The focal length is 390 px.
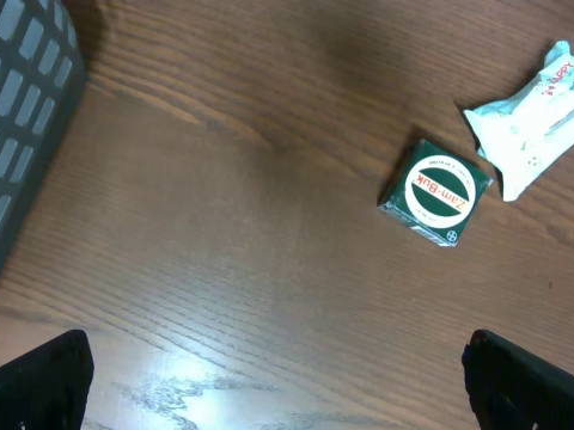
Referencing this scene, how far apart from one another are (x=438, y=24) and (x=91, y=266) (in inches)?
13.98

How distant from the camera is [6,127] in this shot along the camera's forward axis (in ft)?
0.72

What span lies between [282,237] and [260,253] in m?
0.02

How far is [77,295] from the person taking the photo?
298 mm

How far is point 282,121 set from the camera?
32.2cm

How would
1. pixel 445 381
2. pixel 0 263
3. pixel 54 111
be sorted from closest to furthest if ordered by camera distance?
pixel 54 111, pixel 0 263, pixel 445 381

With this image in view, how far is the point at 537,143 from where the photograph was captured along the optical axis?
30.9 cm

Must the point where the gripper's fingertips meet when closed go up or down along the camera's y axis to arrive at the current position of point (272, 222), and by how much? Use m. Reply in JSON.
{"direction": "up", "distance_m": 0.028}

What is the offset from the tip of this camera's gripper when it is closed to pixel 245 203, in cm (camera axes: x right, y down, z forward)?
(-2.9, -4.3, 21.9)

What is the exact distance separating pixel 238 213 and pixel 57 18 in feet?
0.58

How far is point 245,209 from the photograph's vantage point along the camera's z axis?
1.030ft

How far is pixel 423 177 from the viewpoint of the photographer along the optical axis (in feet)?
0.98

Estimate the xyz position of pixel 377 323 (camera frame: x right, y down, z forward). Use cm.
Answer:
(7.3, 8.7, 31.5)

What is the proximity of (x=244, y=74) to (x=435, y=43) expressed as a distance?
0.17 m

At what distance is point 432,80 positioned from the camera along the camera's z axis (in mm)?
335

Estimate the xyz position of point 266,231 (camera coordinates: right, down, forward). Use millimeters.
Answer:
(-17, 13, 314)

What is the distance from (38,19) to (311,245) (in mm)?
234

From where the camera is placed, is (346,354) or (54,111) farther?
(346,354)

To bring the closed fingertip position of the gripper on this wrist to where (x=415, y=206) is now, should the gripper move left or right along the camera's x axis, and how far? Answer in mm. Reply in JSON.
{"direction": "right", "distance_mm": 102}

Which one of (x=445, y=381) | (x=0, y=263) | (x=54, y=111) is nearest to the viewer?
(x=54, y=111)

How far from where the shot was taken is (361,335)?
1.029 feet

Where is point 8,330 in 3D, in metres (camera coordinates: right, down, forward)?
(-0.216, 0.090, 0.292)

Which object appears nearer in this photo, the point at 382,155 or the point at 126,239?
the point at 126,239

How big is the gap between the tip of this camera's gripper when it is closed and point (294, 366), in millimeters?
230

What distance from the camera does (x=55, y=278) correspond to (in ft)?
0.98

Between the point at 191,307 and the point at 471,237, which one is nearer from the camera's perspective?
the point at 191,307

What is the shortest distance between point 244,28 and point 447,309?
28.9 cm
